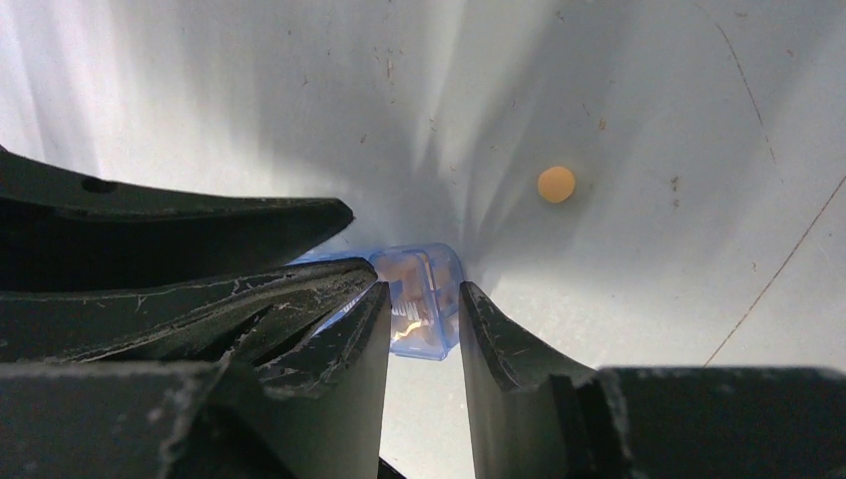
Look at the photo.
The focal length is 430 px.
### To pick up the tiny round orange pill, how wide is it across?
0.4 in.

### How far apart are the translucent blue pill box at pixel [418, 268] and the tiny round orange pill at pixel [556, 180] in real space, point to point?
2.4 in.

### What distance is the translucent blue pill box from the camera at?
6.3 in.

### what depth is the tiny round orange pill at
5.0 in.

